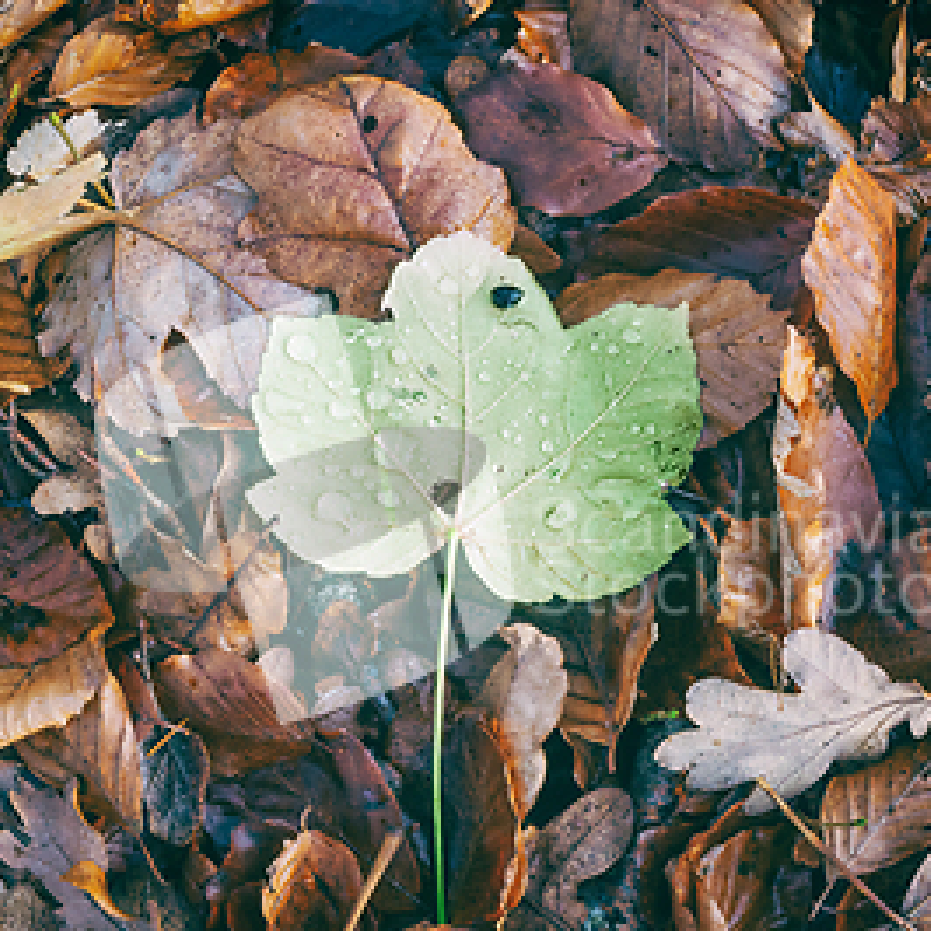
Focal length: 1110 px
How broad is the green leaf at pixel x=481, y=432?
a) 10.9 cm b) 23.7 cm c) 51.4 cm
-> a)
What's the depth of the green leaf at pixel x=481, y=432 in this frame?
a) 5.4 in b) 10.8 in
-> b)
